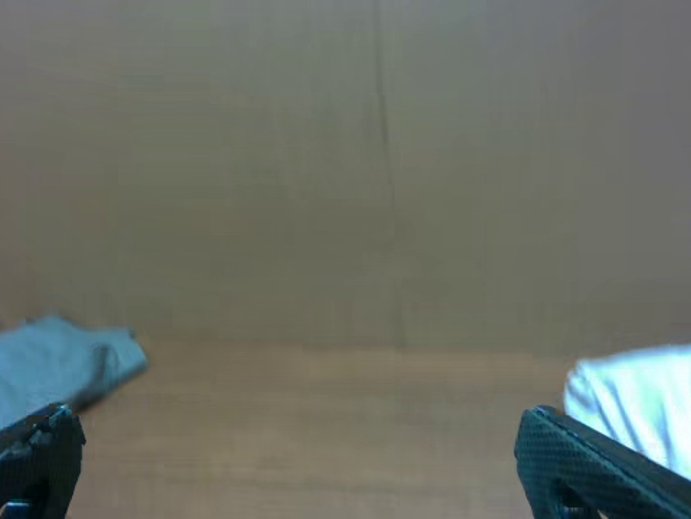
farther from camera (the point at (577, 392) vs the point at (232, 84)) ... the point at (232, 84)
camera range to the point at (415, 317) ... 0.66 m
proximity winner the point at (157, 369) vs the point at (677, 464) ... the point at (677, 464)
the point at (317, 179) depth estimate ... 0.62 m
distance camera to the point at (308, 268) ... 0.67 m
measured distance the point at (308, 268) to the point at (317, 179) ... 0.13 m
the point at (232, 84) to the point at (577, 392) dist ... 0.53 m
